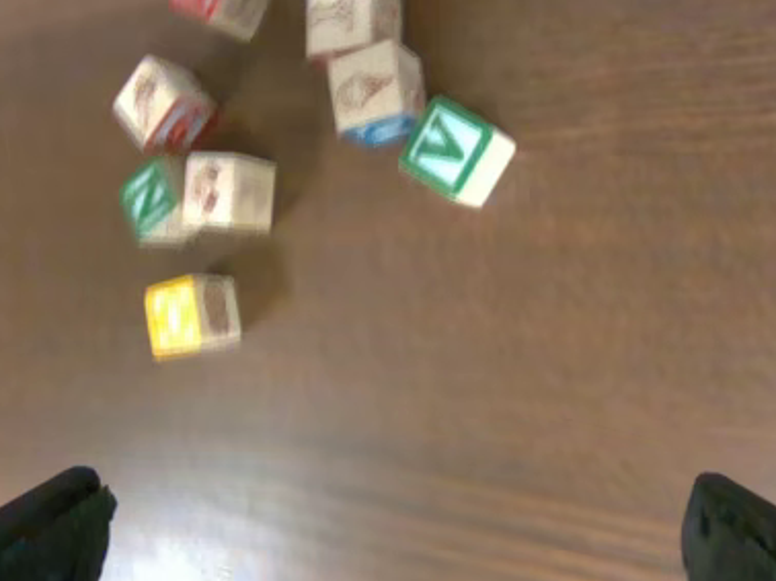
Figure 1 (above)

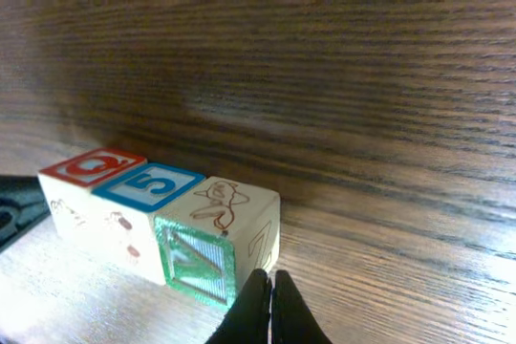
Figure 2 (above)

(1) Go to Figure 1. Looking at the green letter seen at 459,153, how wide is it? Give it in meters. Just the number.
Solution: 0.039
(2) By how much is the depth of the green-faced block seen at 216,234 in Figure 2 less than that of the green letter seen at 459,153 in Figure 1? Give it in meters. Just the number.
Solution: 0.164
